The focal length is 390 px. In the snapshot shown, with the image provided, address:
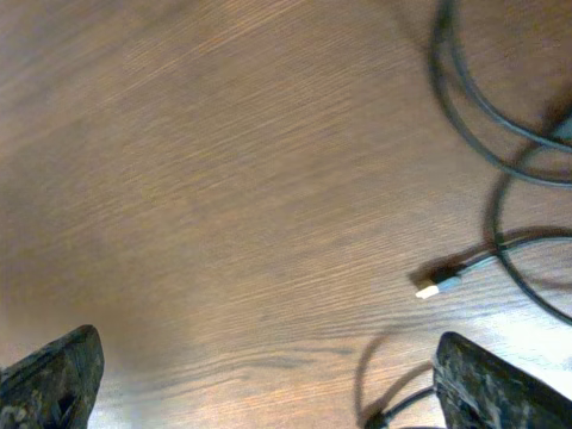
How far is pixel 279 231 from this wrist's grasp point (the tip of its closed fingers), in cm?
22.9

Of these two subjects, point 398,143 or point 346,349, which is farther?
point 346,349

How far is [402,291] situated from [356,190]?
0.287ft

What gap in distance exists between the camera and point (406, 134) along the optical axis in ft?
0.971

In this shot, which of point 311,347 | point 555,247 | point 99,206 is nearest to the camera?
point 555,247

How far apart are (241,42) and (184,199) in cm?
14.0

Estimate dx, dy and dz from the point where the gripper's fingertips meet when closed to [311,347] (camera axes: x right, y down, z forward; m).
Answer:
(0.025, 0.078, 0.233)

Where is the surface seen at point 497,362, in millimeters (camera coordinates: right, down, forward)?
(41, 29, 76)

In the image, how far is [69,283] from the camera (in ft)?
1.215

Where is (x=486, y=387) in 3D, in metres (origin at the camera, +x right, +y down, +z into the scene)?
(0.038, 0.033, 0.075)

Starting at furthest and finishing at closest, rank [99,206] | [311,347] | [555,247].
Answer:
[99,206], [311,347], [555,247]

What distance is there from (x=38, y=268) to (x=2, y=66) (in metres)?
0.201

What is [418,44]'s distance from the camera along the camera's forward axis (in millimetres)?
288

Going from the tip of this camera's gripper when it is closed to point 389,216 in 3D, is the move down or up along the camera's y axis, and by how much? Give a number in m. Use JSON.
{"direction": "up", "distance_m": 0.033}

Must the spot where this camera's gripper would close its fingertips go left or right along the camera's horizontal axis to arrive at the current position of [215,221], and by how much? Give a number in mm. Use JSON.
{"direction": "left", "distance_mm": 58}

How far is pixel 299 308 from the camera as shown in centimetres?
32.6

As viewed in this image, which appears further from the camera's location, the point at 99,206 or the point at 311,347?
the point at 99,206

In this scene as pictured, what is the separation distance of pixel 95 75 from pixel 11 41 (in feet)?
0.329

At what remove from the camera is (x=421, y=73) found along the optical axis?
29.0cm

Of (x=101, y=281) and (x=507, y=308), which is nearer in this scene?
(x=507, y=308)

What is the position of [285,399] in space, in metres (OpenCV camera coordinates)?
(-0.001, 0.162, 0.338)

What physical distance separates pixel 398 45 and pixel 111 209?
0.923ft

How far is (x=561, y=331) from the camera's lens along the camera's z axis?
0.949 feet

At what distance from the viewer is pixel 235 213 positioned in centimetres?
32.9

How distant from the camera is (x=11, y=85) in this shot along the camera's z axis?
362 millimetres

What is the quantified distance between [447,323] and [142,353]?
0.272 m

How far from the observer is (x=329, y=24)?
11.76 inches
